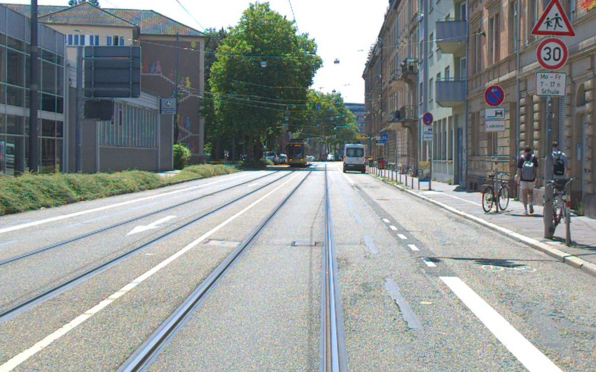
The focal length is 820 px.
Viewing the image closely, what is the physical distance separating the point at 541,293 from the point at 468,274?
5.26 ft

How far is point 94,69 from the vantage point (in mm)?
44287

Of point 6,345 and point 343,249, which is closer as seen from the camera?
point 6,345

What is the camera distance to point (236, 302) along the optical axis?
897 cm

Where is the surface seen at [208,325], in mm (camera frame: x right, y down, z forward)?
(-805, 1194, 7549)

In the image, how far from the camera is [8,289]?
31.7 ft

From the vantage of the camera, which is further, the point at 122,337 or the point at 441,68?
the point at 441,68

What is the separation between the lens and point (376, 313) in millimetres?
8221

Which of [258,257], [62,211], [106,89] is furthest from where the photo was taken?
[106,89]

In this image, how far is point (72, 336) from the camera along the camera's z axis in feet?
23.5

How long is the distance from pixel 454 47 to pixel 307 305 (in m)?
34.0

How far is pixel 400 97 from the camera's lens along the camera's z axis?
73156mm

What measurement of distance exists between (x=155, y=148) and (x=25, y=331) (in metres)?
58.8

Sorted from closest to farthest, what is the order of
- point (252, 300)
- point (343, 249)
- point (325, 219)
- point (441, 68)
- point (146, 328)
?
1. point (146, 328)
2. point (252, 300)
3. point (343, 249)
4. point (325, 219)
5. point (441, 68)

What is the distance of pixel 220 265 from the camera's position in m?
11.9

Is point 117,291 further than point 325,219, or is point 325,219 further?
point 325,219

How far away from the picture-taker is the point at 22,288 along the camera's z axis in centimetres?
967

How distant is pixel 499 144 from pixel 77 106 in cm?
2271

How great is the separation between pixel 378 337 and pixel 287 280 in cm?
338

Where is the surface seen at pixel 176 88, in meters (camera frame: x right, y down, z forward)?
(-11.45, -8.82, 78.44)

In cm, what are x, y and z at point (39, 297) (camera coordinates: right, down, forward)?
(-275, 113, 903)

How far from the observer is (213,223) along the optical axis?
18.5 metres

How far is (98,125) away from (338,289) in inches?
1613
